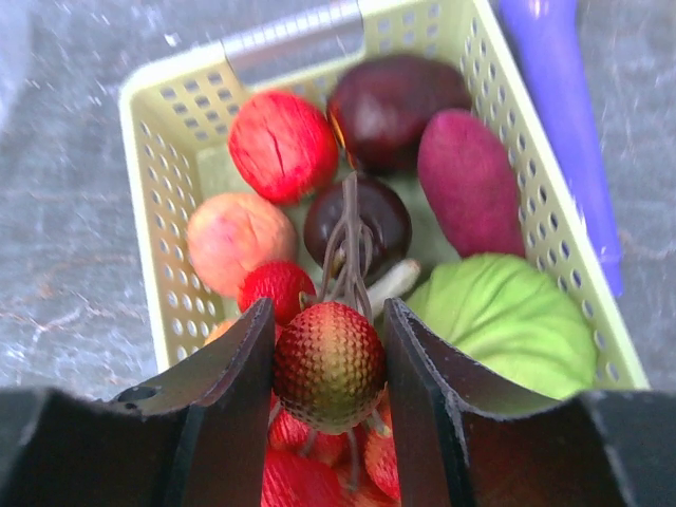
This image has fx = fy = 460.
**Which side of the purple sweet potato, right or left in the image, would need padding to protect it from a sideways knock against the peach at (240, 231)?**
left

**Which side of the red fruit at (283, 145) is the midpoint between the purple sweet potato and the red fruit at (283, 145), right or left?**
right

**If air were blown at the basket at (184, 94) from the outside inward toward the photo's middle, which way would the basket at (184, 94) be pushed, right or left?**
right

